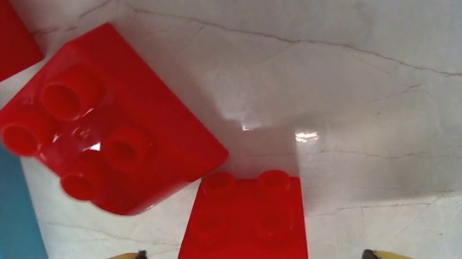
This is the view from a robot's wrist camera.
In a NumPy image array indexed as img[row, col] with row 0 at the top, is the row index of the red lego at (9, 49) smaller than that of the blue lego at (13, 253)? yes
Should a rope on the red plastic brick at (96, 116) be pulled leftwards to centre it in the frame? no
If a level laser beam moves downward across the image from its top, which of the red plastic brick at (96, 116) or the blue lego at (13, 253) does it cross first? the red plastic brick
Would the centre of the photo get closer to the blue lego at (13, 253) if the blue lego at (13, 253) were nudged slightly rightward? yes
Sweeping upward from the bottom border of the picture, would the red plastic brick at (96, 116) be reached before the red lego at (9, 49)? yes
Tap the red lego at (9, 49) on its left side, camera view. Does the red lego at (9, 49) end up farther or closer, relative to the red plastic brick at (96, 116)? closer
